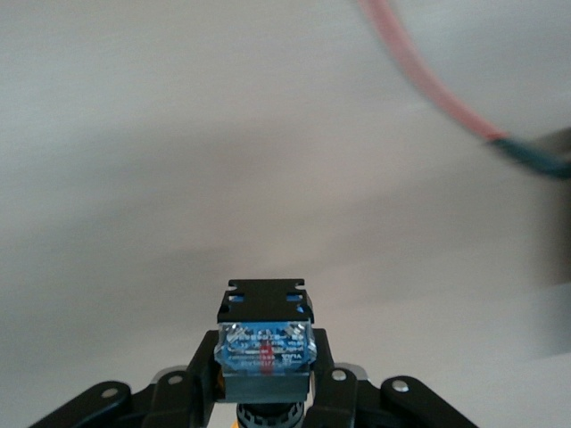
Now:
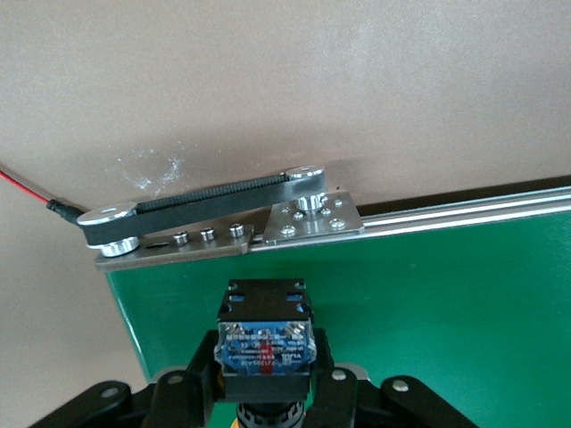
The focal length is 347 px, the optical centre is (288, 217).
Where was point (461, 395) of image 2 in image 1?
out of view
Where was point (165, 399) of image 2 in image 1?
on the gripper
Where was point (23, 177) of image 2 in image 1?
[471, 108]
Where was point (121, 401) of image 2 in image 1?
on the gripper
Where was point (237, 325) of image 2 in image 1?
moved
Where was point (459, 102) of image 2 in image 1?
out of view
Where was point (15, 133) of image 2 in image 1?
[481, 54]
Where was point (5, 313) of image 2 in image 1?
[396, 271]
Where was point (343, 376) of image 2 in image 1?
on the gripper
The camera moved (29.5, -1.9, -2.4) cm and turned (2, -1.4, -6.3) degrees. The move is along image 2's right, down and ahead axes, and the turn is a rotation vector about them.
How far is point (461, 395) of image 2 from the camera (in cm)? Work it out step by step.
Same point in image 1: out of view, so can't triangulate
Depth by eye ≈ 19.0 cm
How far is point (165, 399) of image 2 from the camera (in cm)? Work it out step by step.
Same point in image 1: it moves with the camera, so can't triangulate
Depth by eye ≈ 10.2 cm
